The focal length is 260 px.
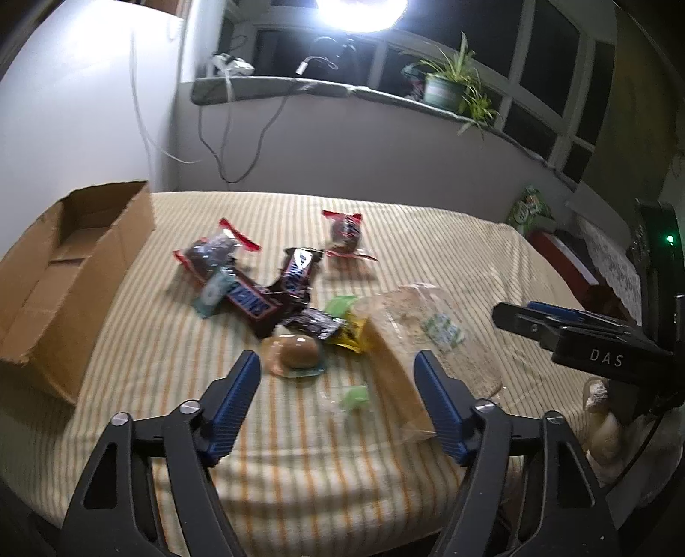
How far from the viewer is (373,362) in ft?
0.612

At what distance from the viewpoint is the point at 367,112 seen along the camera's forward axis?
58.3 centimetres

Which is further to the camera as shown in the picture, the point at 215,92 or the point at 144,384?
the point at 215,92

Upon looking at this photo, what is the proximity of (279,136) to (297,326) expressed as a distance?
59.1 centimetres

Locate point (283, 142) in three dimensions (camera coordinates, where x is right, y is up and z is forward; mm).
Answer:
(-142, 374, 613)

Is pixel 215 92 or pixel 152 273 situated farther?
pixel 215 92

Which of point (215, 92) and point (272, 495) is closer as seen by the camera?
point (272, 495)

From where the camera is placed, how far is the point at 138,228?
0.720 ft

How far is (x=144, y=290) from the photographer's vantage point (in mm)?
198

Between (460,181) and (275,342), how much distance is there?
80.7cm

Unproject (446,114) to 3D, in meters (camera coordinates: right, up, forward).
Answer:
(0.315, 0.489, 0.593)

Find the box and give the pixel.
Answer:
(64, 274)

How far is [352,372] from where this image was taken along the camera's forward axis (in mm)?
184

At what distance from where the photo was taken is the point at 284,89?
0.515 m

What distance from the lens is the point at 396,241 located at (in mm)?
335

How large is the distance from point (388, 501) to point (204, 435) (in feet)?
0.400

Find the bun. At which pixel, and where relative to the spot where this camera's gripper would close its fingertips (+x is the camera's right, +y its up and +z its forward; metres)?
(296,351), offset (-0.028, -0.011, 0.043)

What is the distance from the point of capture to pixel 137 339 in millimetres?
161

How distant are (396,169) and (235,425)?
2.502ft
